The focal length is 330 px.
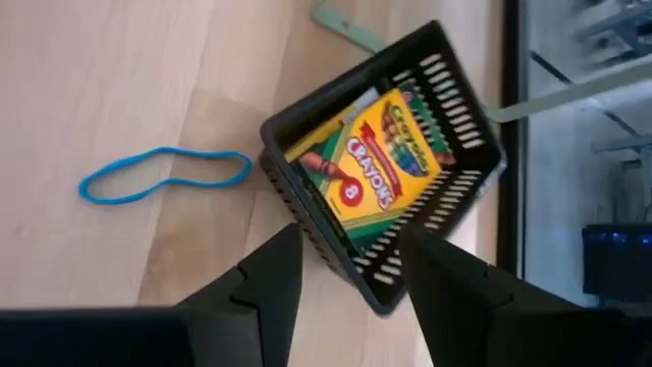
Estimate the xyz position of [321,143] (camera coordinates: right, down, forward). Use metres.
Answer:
(-0.002, -0.023, 0.194)

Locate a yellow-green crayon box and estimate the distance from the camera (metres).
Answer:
[379,161], 0.214 metres

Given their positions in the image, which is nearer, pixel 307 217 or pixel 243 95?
pixel 307 217

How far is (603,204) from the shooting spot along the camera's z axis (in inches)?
98.05

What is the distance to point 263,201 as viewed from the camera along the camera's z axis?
196 millimetres

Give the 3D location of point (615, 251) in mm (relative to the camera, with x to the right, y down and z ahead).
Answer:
(1883, 446, 2119)

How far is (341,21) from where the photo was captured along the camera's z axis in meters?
0.240

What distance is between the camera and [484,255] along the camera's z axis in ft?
0.984

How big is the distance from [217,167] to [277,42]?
92 mm

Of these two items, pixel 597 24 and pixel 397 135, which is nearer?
pixel 397 135

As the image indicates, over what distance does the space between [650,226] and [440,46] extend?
8.804 feet

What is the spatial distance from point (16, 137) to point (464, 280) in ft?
0.593

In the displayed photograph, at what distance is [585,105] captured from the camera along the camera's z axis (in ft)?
8.382

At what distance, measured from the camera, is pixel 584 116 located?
99.05 inches

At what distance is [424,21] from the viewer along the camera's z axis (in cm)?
29.4

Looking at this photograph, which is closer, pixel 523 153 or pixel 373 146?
pixel 373 146

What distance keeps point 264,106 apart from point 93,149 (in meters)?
0.092

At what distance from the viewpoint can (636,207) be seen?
9.157 feet
